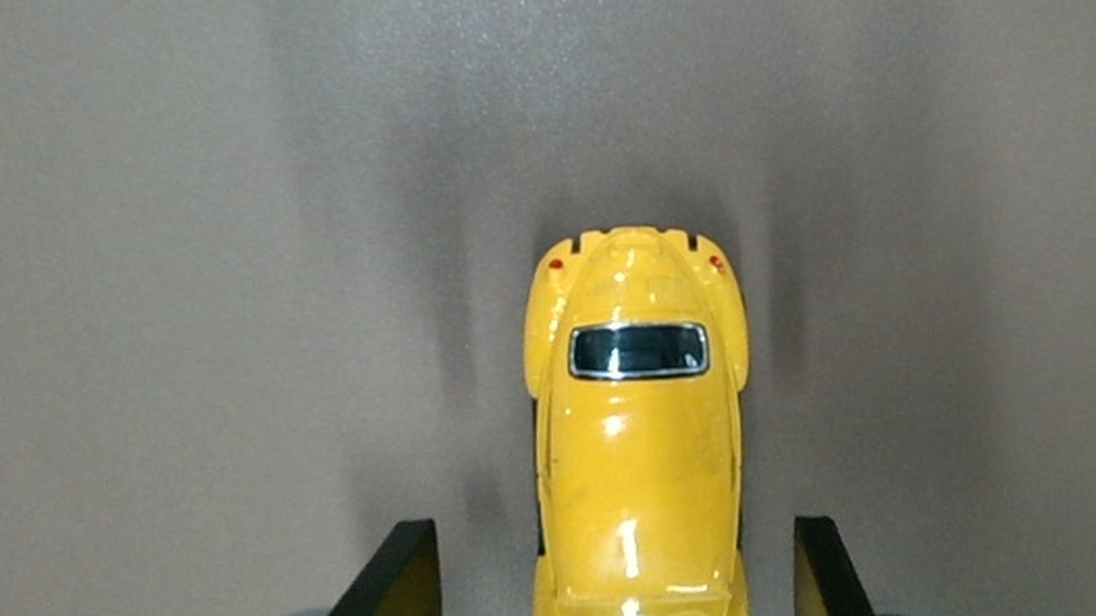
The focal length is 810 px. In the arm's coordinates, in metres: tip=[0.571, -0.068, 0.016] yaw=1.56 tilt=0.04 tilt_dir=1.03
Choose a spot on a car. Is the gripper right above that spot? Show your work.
Car: pixel (635, 467)
Going straight down, the gripper lands at: (617, 544)
Offset right in the image: about 0.004 m
Offset up in the image: about 0.018 m
Image right, in the arm's axes = (cos(yaw), sin(yaw)) = (cos(1.56), sin(1.56)) = (0.011, 1.000)
Image up, in the arm's axes = (-sin(yaw), cos(yaw)) = (-1.000, 0.011)
Move = offset right * image right + offset up * image up = 0.004 * (0.011, 1.000) + 0.018 * (-1.000, 0.011) = (-0.018, 0.004) m
Target = tip + move = (0.571, -0.068) + (-0.018, 0.004) = (0.553, -0.064) m
Distance to move = sqrt((-0.018)^2 + 0.004^2) = 0.018 m
Lined up (within 0.02 m)? 0.018 < 0.02, so yes
